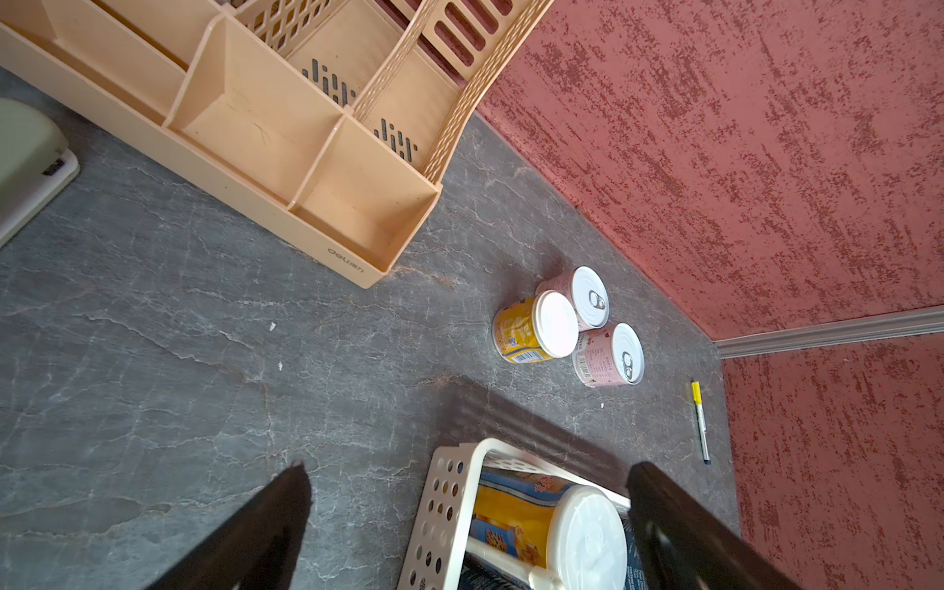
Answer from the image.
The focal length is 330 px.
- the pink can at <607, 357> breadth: 10 centimeters
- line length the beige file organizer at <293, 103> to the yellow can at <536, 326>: 27 centimeters
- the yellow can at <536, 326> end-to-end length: 9 centimeters
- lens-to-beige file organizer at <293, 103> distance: 23 centimeters
